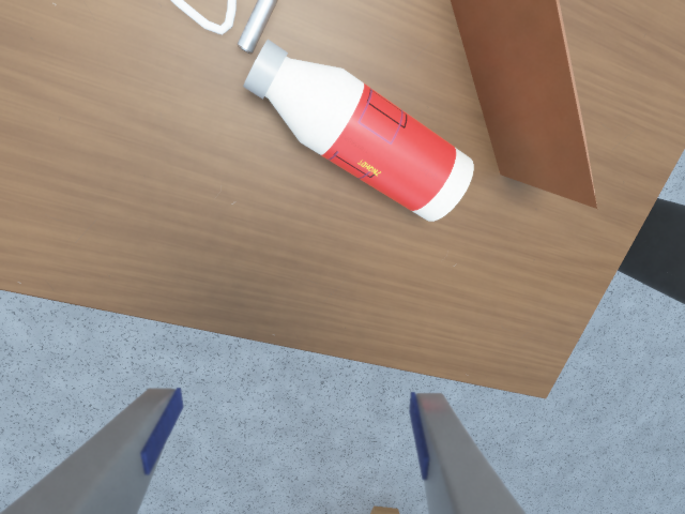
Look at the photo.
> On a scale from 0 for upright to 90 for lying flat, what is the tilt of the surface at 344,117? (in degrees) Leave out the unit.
88
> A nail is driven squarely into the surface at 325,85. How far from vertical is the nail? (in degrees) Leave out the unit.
35
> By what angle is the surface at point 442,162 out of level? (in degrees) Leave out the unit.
27
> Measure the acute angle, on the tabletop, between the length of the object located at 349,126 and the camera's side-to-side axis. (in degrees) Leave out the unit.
32
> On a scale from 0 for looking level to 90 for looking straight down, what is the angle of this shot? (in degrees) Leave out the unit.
67
